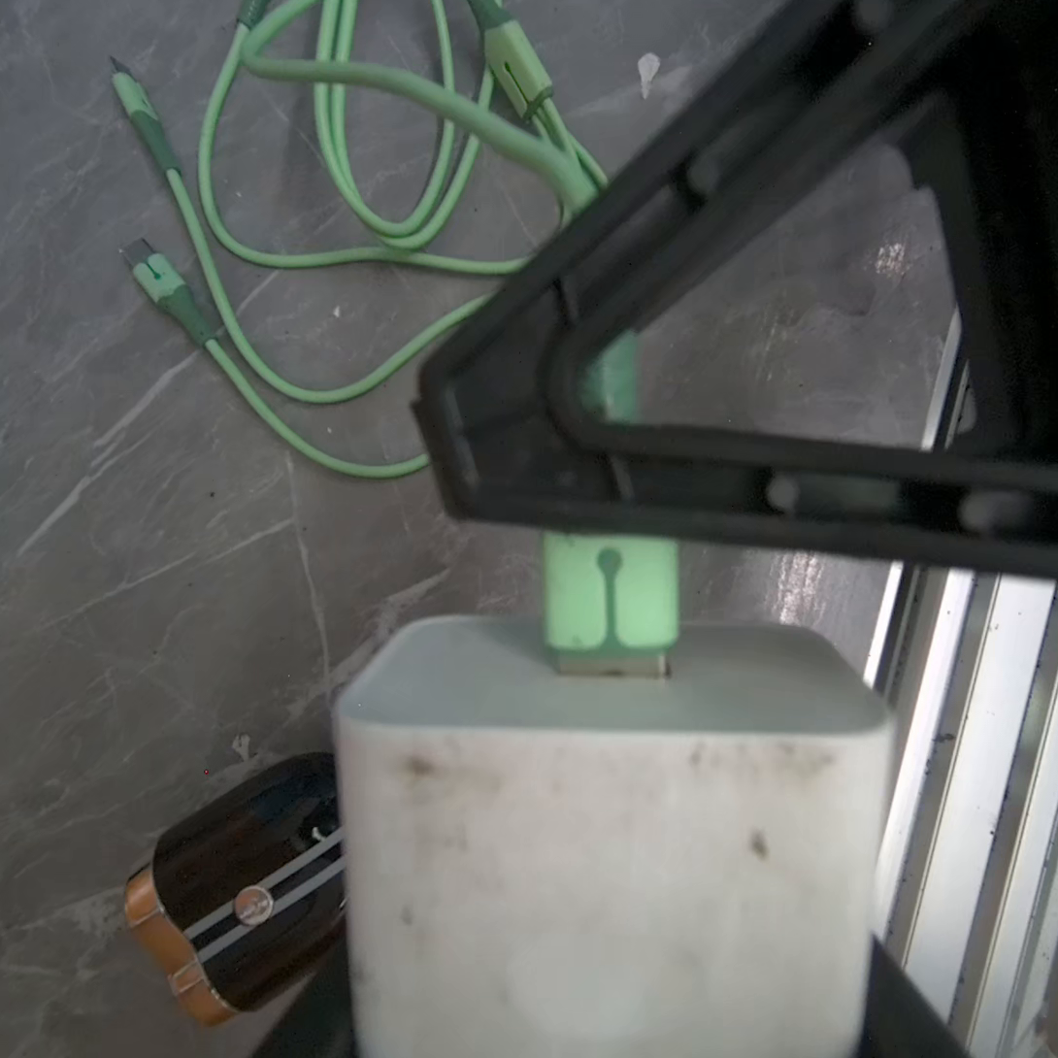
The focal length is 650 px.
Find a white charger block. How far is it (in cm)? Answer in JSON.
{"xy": [613, 856], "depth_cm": 5.9}
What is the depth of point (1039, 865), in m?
0.227
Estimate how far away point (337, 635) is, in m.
0.214
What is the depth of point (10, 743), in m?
0.210
